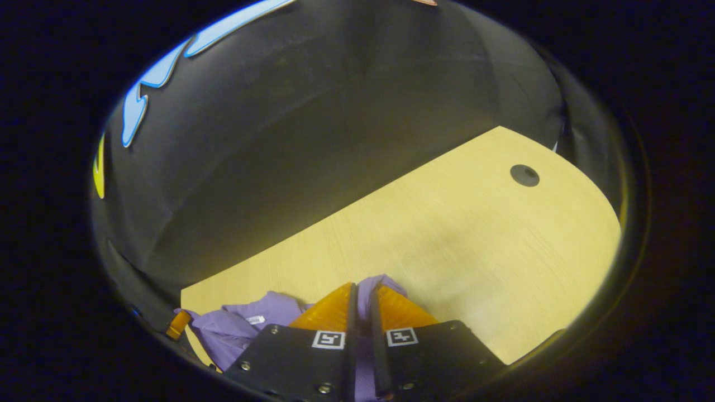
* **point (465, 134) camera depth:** 26 centimeters
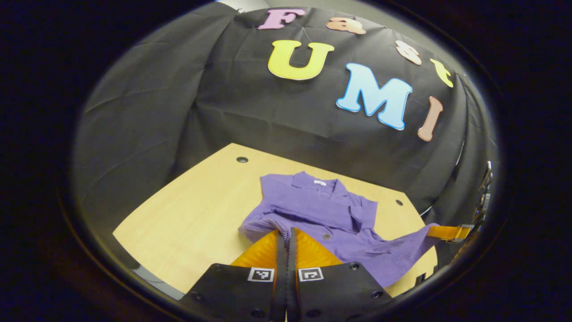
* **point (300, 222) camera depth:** 40 centimeters
